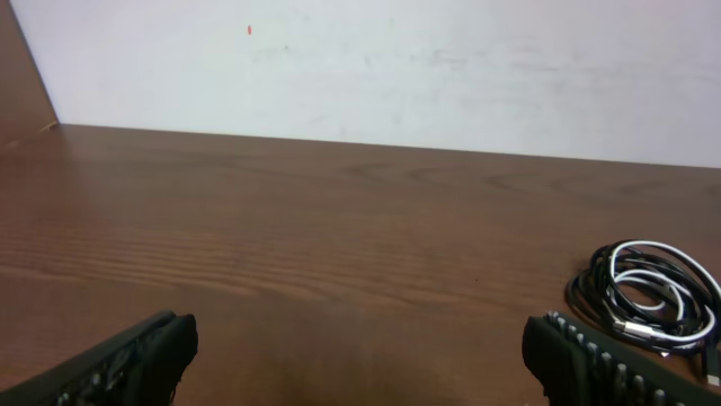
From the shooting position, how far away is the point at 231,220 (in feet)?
1.33

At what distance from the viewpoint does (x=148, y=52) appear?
1.795 ft

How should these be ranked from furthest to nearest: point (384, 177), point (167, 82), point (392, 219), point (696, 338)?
point (167, 82) > point (384, 177) > point (392, 219) > point (696, 338)

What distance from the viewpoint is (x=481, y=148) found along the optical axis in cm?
61.0

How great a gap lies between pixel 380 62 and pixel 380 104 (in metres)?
0.06

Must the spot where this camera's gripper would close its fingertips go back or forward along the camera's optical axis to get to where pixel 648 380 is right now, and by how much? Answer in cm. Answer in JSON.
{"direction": "back", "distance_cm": 3.4}

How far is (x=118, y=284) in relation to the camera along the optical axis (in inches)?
12.49

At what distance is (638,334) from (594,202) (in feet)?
0.82

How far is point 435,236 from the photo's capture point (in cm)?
40.4

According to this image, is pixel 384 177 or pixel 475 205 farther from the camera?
pixel 384 177

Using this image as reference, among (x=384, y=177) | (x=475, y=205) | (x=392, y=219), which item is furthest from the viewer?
(x=384, y=177)

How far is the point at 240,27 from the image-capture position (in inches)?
20.65

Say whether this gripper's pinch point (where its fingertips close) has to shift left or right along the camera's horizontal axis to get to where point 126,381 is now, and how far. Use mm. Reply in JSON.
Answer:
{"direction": "left", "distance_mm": 42}

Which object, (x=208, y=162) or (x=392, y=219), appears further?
(x=208, y=162)

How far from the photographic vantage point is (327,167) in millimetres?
529

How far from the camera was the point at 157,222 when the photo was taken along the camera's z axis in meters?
0.40

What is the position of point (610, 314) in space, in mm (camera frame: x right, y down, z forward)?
(202, 91, 297)

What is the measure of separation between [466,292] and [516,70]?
0.38 meters

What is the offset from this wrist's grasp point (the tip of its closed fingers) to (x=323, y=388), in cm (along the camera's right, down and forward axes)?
(-2.6, 9.3, 15.5)

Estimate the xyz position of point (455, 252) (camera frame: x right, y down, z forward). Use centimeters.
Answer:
(9.7, 5.1, 38.3)

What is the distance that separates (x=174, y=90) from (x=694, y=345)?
27.25 inches

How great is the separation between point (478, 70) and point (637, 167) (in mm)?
315

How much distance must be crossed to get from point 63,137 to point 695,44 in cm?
95.6

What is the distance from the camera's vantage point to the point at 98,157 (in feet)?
1.69

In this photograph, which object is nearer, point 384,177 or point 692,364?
point 692,364

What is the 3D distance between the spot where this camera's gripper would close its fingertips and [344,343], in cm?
20.1

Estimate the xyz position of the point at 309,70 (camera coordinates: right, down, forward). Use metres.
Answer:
(-0.081, -0.201, 0.553)
